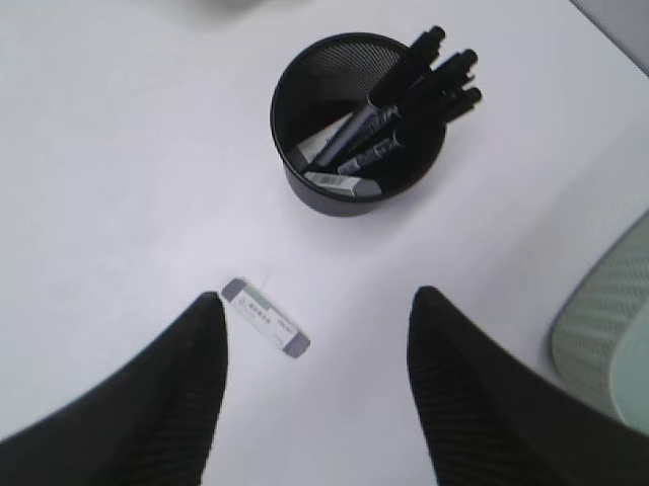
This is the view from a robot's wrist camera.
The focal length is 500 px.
fingertip distance (the eraser at 341,182) = 143 millimeters
